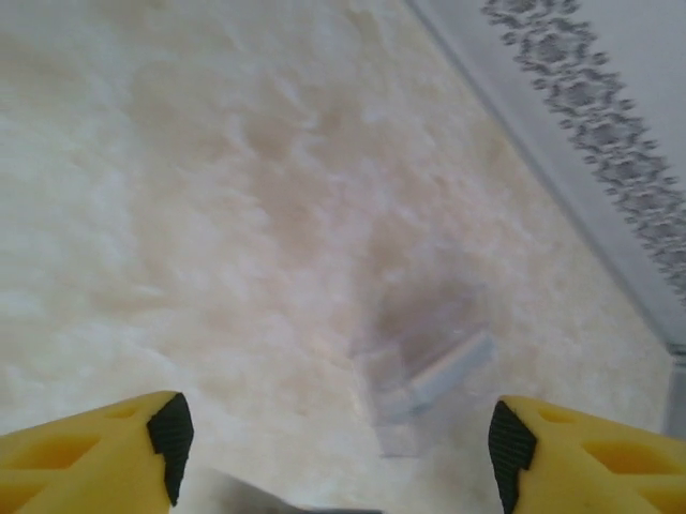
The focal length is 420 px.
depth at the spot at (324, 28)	33.6 cm
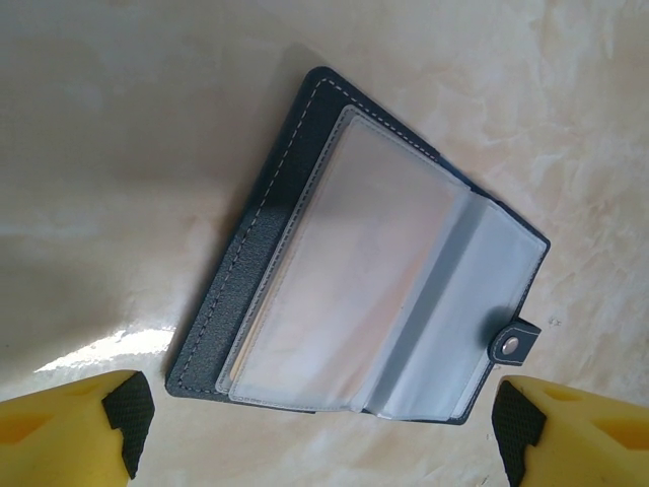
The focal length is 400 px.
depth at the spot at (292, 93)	11.3 cm
